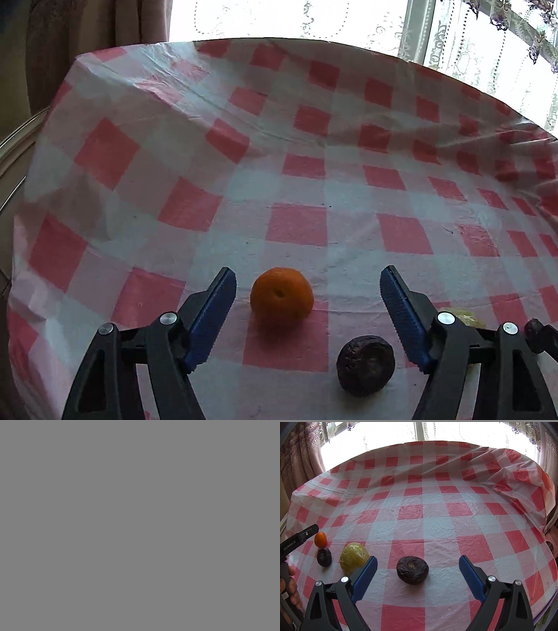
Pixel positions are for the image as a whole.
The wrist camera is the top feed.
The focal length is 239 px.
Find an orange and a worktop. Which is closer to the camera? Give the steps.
Orange: pixel (281, 298), depth ≈ 13.8 cm
Worktop: pixel (162, 70), depth ≈ 23.9 cm
Depths: 13.8 < 23.9
Closer to the camera: orange
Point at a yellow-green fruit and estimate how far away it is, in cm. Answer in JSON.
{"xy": [468, 317], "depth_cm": 13.9}
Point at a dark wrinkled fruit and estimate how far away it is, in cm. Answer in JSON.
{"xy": [366, 364], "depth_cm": 11.4}
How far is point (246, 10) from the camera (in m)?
0.395
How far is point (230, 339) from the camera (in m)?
0.140
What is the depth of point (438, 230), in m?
0.251
